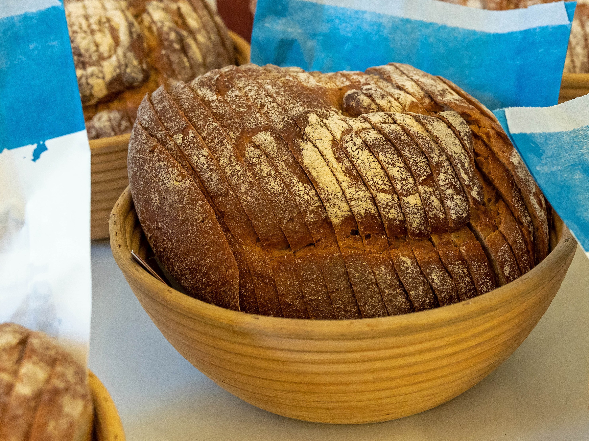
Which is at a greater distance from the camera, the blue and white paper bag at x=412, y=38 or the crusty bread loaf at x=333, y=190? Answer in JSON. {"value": "blue and white paper bag"}
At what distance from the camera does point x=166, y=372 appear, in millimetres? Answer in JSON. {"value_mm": 619}
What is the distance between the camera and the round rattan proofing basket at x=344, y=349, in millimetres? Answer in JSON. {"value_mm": 498}
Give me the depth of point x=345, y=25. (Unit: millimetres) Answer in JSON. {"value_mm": 709}
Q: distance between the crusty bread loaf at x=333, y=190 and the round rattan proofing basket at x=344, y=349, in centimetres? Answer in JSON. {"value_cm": 8.8}
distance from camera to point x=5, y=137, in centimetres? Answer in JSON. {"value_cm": 55.0}
